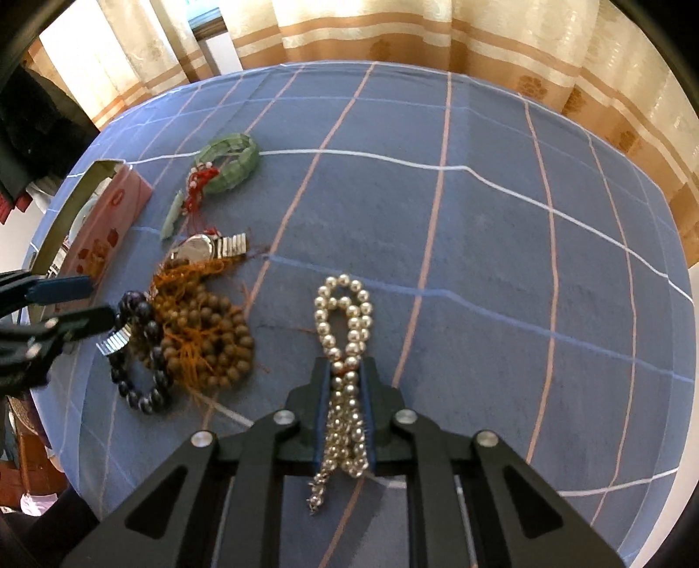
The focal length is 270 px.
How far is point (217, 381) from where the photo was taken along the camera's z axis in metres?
0.126

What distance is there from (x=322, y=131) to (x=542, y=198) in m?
0.183

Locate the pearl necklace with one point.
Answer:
[345, 319]

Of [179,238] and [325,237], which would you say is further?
[179,238]

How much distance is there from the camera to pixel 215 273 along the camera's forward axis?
0.498 ft

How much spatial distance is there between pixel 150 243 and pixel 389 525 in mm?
256

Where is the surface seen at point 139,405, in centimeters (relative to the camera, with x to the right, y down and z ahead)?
(-13.4, 7.1, 12.9)

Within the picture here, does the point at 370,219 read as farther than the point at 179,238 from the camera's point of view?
No

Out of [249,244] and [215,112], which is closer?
[249,244]

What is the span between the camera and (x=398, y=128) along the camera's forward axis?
18.1cm

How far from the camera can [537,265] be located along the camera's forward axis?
0.131m

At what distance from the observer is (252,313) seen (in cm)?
14.5

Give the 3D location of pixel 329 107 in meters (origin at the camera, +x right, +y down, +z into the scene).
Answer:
(-0.011, -0.179, 0.205)

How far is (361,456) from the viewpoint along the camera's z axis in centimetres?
10.9

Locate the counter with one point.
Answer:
(481, 262)

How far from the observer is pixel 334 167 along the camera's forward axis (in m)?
0.173

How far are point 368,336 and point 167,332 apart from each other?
110mm

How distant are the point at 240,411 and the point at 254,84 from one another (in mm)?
359

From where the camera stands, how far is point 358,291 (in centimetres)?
13.8
